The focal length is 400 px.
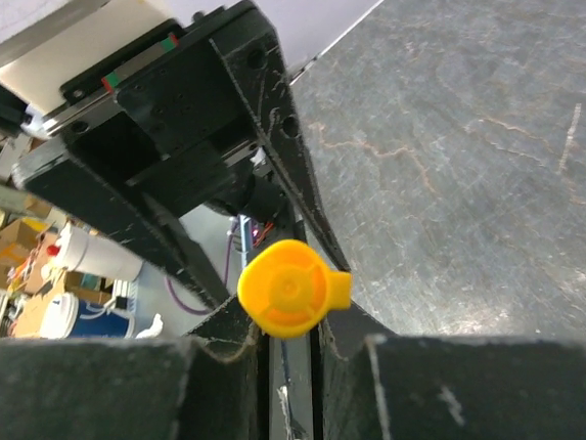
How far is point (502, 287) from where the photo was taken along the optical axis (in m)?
0.350

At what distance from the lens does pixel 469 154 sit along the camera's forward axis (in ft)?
1.363

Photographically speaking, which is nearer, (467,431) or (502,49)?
(467,431)

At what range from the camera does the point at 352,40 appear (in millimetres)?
627

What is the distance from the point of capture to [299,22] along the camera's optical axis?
2.307ft

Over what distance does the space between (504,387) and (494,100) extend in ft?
1.486

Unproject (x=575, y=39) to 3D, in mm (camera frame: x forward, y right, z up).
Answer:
(376, 272, 174)

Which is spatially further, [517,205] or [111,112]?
[517,205]

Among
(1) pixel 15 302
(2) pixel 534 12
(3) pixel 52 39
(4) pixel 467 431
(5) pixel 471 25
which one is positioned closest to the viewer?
(4) pixel 467 431

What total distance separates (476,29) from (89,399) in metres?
0.545

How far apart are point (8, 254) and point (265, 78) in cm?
407.6

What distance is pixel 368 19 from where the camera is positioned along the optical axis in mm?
615

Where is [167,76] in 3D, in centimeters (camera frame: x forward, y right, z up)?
(14.4, -4.5, 5.2)

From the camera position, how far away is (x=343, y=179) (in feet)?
1.761

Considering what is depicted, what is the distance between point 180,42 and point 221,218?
1.931ft

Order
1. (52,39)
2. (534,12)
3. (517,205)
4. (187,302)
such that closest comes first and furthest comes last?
(52,39), (517,205), (534,12), (187,302)

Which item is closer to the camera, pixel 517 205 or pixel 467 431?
pixel 467 431

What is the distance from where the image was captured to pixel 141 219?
16.2cm

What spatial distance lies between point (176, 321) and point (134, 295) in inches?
8.13

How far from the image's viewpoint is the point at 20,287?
10.520 feet

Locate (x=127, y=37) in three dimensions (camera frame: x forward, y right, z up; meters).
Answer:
(0.136, -0.057, 0.063)

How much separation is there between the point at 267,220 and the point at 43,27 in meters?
0.480

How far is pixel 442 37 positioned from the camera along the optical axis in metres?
0.496
